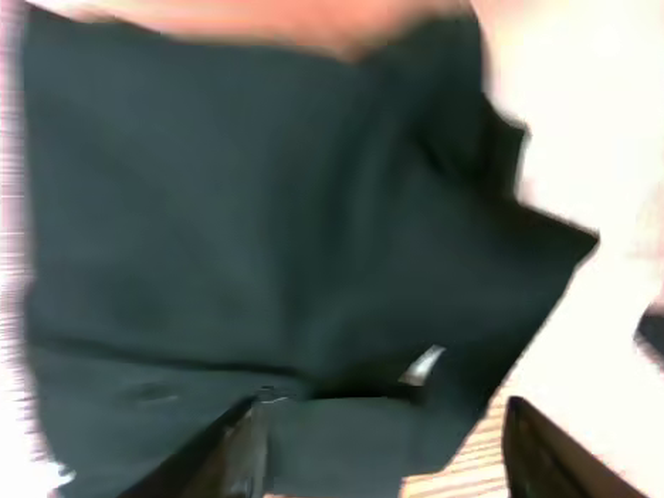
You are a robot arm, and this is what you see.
Question: Robot self-check: advance 8 cm in gripper direction; still short of the dark fabric seen at 284,234? (Y/N)
Answer: Y.

Question: The gripper must shift which way to line up with the dark fabric seen at 284,234, left or right?
Answer: Left.

